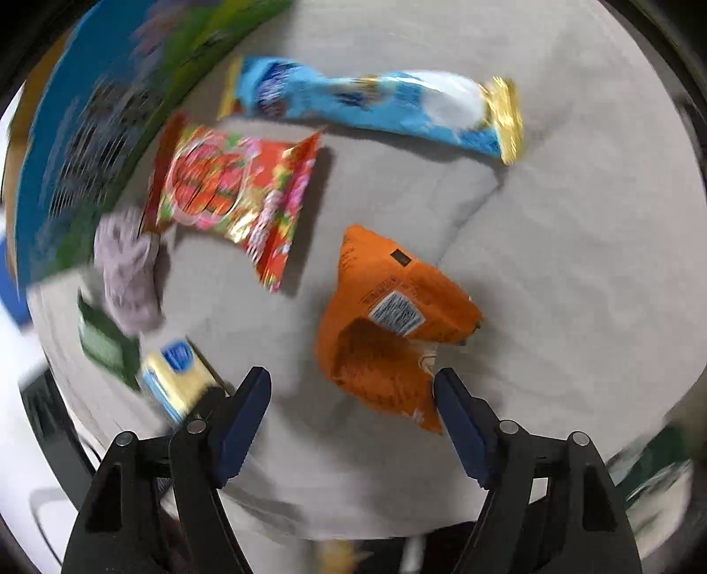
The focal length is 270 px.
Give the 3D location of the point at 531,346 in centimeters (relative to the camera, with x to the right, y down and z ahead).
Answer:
(9.7, 2.7, 12.5)

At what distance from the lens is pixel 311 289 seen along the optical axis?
143mm

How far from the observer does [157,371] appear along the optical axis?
0.136 metres

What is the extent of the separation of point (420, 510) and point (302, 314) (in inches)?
8.28

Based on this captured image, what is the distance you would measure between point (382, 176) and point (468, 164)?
0.040 m

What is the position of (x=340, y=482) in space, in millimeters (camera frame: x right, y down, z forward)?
(-12, 155, 190)

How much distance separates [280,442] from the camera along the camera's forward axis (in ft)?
0.613

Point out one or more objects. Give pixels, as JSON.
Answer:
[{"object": "red floral bag", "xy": [234, 194]}, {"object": "blue wrapper", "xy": [376, 106]}, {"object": "orange snack bag", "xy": [389, 318]}]

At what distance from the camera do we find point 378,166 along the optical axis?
0.114 metres

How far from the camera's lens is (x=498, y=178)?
0.342 ft

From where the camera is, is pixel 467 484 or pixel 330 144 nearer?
pixel 330 144

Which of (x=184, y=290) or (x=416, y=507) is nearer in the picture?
(x=184, y=290)

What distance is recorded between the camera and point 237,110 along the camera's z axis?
0.117 metres

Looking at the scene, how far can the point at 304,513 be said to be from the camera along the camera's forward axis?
226 millimetres

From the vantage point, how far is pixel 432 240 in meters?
0.120

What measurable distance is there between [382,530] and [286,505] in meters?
0.109

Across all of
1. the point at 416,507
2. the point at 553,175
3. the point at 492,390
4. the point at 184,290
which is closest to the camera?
the point at 553,175

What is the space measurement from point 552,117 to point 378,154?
0.310 ft
